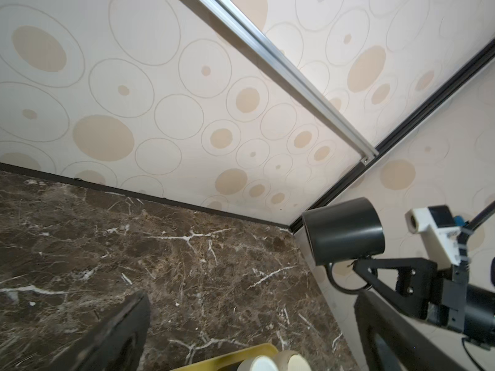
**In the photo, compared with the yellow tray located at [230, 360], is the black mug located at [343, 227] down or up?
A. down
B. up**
B. up

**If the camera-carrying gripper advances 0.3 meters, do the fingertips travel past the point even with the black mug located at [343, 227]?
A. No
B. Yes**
B. Yes

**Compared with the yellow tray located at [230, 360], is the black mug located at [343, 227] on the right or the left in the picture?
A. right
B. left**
A. right

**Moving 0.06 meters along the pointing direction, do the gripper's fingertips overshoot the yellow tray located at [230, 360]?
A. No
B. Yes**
A. No

